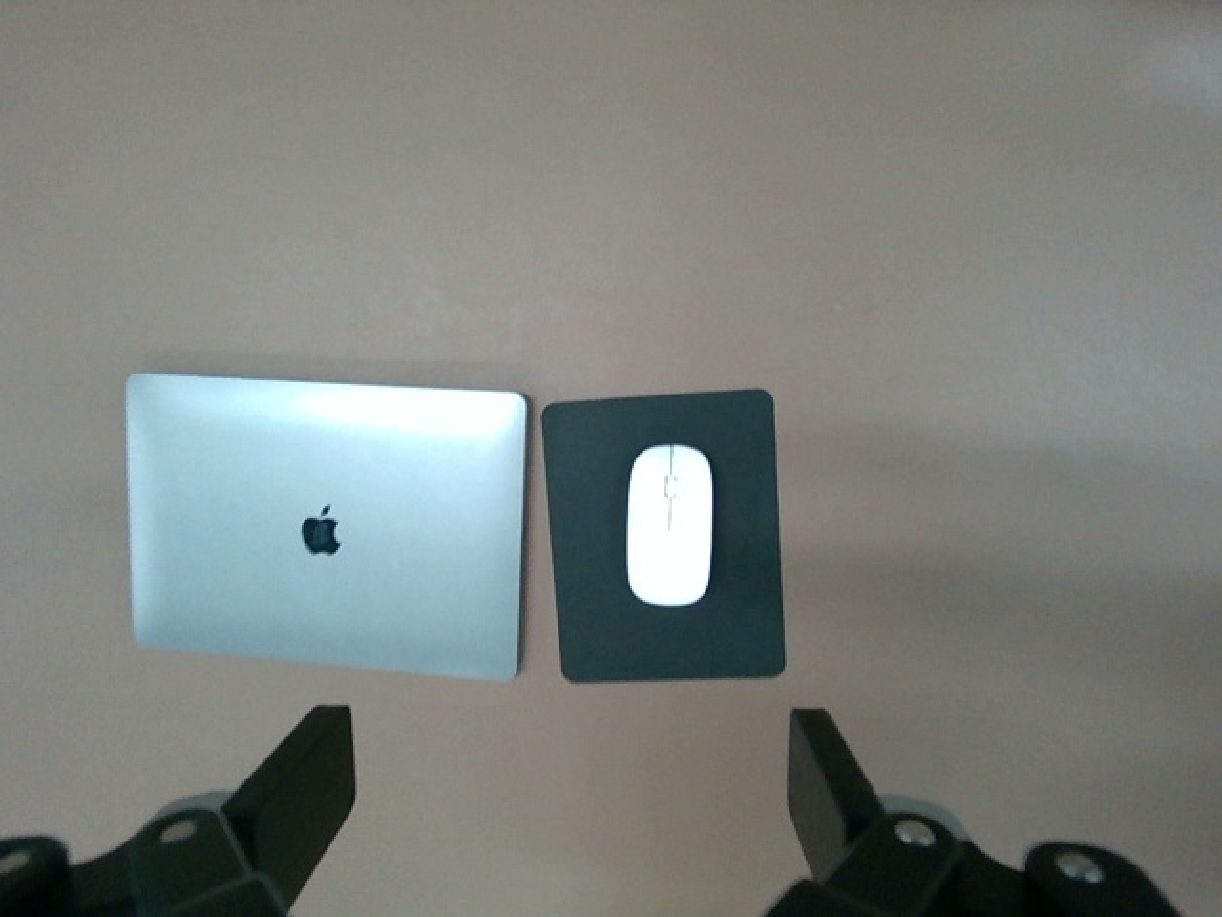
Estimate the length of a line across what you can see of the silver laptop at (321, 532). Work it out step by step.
Physical size ≈ 21.1 cm
Edges: (315, 662), (329, 385)
Apparent size = √((329 - 315)² + (662 - 385)²) = 277 px
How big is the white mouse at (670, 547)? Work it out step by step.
Physical size ≈ 11.4 cm
Edges: (670, 446), (670, 606)
Apparent size = 606 - 446 = 160 px
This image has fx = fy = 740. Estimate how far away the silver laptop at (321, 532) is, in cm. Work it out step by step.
Distance = focal length × physical size / apparent size = 740 × 21.1 / 277 = 56.4 cm
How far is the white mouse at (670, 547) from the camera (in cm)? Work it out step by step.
Distance = focal length × physical size / apparent size = 740 × 11.4 / 160 = 52.7 cm
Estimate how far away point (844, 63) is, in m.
0.491
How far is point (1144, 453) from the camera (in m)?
0.500
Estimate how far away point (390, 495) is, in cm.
54.0
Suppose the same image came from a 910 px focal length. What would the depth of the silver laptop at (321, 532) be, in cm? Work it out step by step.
Distance = focal length × physical size / apparent size = 910 × 21.1 / 277 = 69.3 cm
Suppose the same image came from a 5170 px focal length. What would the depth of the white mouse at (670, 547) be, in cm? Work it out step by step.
Distance = focal length × physical size / apparent size = 5170 × 11.4 / 160 = 368.4 cm
